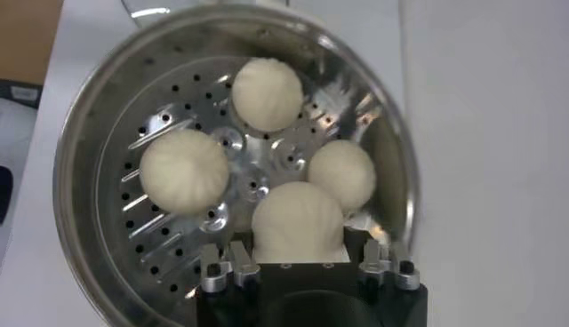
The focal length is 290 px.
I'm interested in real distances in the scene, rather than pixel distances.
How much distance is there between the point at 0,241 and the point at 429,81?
1.081m

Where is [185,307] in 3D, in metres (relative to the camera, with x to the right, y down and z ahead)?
(-0.090, 0.123, 0.259)

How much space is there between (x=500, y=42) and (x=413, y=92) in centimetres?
17.4

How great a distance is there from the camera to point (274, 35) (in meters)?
0.284

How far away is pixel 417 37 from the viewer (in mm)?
584

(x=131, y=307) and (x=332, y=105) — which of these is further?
(x=332, y=105)

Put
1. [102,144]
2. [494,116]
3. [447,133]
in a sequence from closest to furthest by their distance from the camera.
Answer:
[102,144]
[494,116]
[447,133]

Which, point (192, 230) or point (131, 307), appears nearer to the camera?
point (131, 307)

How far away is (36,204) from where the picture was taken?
1.186 ft

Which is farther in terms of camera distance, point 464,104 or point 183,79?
point 464,104

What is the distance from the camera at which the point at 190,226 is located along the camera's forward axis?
0.274m

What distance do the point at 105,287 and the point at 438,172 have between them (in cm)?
48.9

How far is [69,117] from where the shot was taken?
0.647ft

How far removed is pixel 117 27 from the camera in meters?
0.438

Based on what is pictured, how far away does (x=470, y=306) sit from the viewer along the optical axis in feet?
1.320

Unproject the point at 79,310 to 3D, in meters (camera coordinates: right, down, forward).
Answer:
(-0.251, 0.172, 0.352)

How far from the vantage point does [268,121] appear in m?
0.297

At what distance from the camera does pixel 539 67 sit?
360mm

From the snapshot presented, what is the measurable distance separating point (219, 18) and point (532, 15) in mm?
404

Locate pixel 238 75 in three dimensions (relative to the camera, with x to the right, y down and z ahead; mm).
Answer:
(-48, -94, 293)

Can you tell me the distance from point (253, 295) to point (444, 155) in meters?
0.452

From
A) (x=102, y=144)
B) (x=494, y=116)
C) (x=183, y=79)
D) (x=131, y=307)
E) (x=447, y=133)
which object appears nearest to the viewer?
(x=131, y=307)

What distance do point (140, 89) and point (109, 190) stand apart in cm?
9.8
